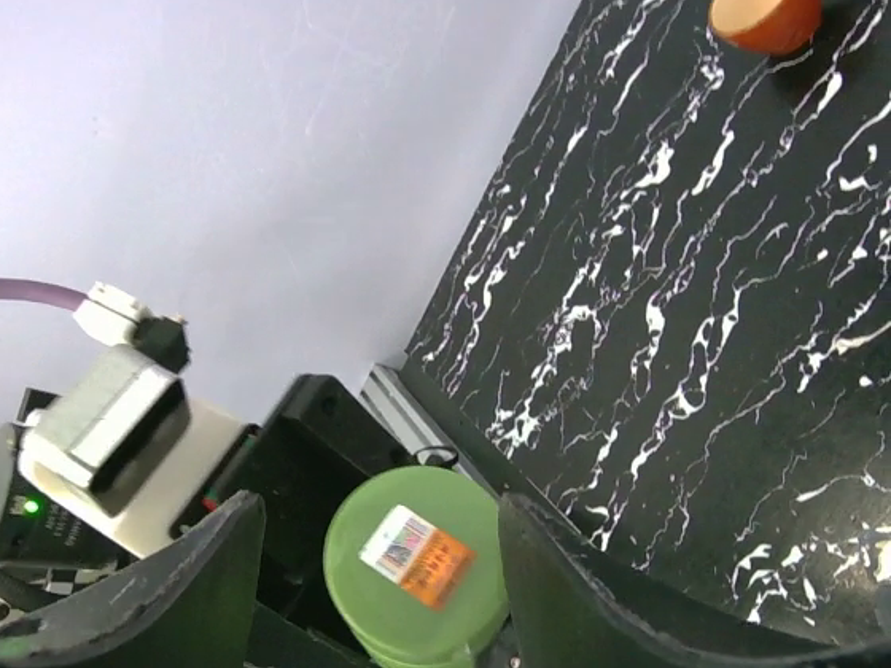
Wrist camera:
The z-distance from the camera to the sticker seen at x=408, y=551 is 6.4 in.
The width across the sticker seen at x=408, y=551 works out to 1.0 in.
